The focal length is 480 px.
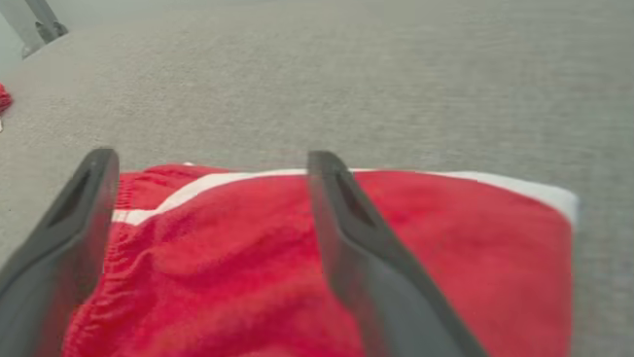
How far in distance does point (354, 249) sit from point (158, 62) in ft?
0.990

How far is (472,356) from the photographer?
7.0 cm

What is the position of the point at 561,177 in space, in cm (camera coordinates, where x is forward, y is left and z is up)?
(18.5, -8.0, 0.1)

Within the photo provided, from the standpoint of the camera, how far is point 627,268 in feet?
0.523

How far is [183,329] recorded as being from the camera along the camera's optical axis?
0.137 m

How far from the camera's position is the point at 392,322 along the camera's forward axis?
7.4 centimetres

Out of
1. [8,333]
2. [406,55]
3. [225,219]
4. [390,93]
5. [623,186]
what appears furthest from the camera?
[406,55]

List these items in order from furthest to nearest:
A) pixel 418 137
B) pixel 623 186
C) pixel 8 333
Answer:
pixel 418 137, pixel 623 186, pixel 8 333

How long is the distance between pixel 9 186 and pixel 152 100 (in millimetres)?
110

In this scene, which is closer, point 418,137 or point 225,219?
point 225,219

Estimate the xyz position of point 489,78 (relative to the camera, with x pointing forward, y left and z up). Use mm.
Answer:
(231, -74, 45)

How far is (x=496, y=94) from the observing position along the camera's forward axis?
22.2cm

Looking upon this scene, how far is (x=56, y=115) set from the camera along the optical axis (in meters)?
0.330

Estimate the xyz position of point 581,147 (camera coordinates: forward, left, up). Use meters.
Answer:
(0.192, -0.090, 0.012)

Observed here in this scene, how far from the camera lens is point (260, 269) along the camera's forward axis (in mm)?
144

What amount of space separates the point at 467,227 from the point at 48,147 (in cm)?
27.6

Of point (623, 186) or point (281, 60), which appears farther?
point (281, 60)

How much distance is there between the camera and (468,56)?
24.8 centimetres

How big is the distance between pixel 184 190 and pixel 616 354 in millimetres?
127

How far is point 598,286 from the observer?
157 mm

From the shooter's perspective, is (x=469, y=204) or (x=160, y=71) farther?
(x=160, y=71)

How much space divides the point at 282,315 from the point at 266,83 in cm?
17.5

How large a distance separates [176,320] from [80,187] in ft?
0.225
